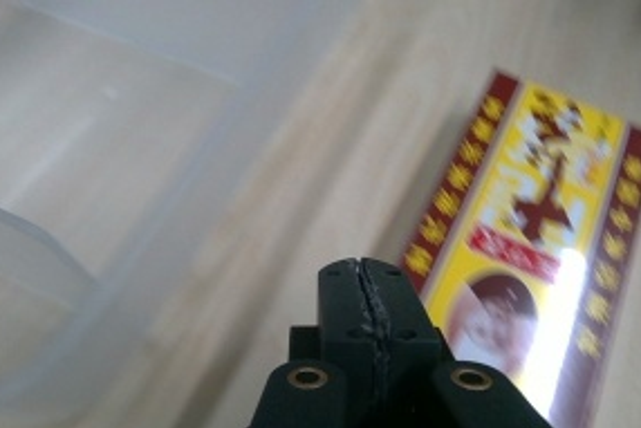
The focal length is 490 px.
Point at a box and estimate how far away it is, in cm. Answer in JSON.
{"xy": [516, 263], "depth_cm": 13.3}
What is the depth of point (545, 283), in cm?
13.1
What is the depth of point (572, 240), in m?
0.137
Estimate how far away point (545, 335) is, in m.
0.125
